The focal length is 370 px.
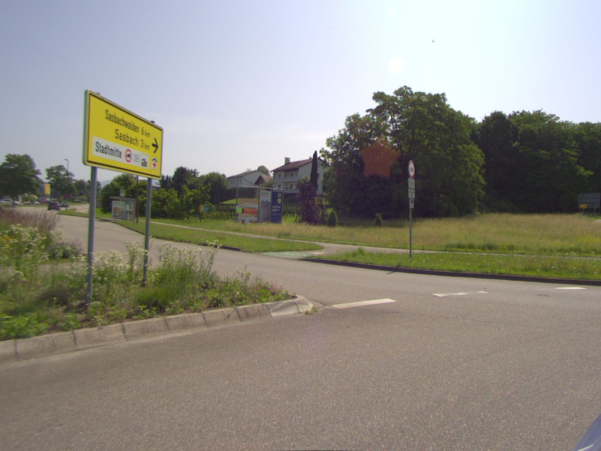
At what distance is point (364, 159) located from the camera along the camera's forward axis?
2138 inches

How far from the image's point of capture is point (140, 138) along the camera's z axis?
266 inches

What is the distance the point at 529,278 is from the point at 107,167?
10.3m

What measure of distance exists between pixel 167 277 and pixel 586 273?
10982 mm

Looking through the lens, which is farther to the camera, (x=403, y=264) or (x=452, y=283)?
(x=403, y=264)

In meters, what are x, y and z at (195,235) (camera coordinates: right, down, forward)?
(-6.07, 0.57, 21.98)

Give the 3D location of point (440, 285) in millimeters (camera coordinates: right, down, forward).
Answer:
(3269, 1349, 8574)

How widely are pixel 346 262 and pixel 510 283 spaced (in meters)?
4.86

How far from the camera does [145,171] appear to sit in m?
7.01

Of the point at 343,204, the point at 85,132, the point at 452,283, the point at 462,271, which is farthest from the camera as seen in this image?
the point at 343,204

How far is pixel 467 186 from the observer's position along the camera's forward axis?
53781 millimetres

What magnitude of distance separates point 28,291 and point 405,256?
11486mm

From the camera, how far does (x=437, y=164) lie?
53439 mm

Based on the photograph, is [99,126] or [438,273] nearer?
[99,126]

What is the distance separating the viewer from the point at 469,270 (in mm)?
10486

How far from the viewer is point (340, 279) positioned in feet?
29.9

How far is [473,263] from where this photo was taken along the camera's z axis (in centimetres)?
1255

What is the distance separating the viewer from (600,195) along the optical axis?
67.8 m

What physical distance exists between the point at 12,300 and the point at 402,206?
55.5m

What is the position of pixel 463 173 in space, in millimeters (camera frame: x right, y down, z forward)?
(25748, -7824, 57441)

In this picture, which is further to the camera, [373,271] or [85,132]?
[373,271]

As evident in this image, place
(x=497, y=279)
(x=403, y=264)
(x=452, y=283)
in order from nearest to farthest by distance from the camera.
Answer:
(x=452, y=283), (x=497, y=279), (x=403, y=264)

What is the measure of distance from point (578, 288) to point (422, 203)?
4875 cm
